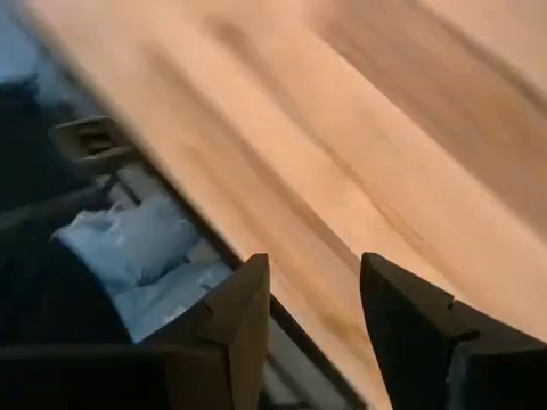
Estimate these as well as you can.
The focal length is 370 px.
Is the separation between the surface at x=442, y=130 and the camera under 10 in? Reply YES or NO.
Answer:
YES
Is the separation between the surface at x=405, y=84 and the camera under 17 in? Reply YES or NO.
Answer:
YES
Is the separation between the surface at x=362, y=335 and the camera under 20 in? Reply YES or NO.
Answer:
YES
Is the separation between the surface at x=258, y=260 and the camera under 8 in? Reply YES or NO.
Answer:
YES
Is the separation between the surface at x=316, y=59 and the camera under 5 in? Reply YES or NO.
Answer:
NO
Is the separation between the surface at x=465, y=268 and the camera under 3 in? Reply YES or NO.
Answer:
NO
